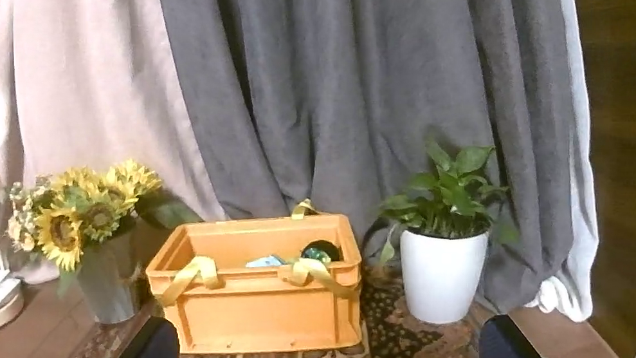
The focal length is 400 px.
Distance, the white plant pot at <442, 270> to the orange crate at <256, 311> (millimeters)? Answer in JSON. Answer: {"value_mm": 273}
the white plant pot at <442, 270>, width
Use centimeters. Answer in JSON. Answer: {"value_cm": 12.1}
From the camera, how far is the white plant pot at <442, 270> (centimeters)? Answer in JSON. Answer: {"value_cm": 56.0}
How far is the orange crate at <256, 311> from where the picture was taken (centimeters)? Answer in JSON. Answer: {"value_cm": 53.3}
